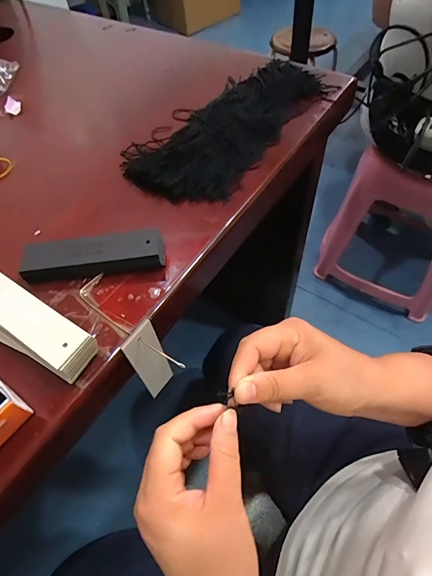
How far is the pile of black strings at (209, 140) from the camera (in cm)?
43.6
